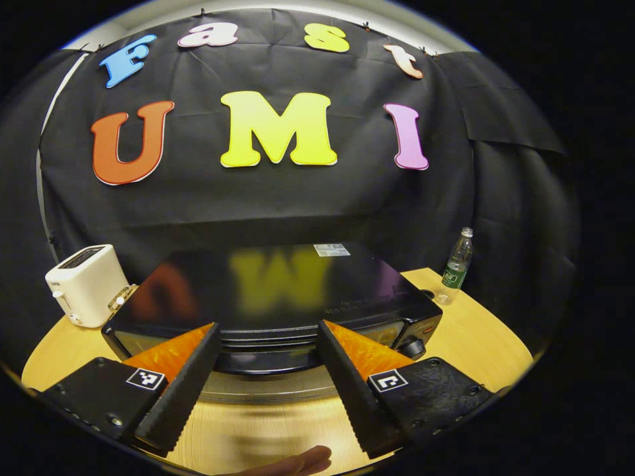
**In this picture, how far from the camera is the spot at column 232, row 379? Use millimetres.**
The camera is 123 mm from the spot at column 232, row 379.

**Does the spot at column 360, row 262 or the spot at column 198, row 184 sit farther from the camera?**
The more distant is the spot at column 198, row 184.

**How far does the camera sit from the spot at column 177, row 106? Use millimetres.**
About 390 mm from the camera.

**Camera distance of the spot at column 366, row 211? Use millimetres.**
I'd say 631 mm.

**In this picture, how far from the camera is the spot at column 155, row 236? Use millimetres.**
Approximately 455 mm.

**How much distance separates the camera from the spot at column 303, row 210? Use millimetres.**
570 mm, roughly.

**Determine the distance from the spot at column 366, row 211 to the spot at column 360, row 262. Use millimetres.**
I'd say 409 mm.

